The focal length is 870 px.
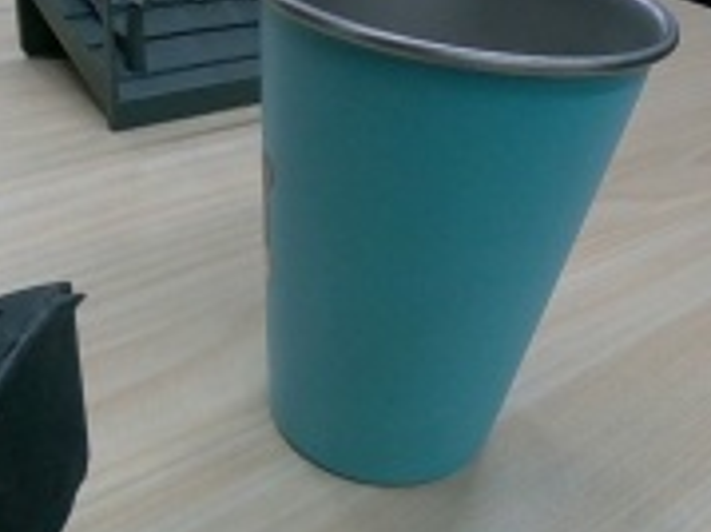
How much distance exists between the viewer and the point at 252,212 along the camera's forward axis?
319 mm

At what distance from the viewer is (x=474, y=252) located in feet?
0.55

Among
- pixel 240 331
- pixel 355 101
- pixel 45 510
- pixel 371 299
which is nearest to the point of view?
pixel 45 510

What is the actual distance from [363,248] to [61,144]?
0.21 metres

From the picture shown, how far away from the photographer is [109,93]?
0.35 metres

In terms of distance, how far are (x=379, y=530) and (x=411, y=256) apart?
73 mm

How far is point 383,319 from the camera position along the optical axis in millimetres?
178

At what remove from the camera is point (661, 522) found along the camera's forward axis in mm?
216

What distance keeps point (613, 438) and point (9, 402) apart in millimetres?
196

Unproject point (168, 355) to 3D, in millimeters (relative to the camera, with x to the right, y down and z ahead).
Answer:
(-53, 25, 245)

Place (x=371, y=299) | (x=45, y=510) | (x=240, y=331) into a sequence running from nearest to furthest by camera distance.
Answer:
(x=45, y=510), (x=371, y=299), (x=240, y=331)

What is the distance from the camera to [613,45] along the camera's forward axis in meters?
0.19

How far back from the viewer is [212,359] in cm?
24.6

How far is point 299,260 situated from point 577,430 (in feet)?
0.35

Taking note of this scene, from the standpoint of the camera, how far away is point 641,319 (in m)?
0.29

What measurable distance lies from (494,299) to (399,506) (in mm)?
63

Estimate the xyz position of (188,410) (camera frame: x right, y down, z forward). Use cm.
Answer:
(-4.4, 3.8, 22.7)

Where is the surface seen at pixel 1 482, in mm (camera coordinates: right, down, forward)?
(-32, 20, 77)

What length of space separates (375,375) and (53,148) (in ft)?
0.68

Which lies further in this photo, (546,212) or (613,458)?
(613,458)

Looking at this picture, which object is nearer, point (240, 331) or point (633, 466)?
point (633, 466)

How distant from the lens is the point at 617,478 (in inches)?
8.94

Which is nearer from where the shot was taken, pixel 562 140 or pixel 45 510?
pixel 45 510
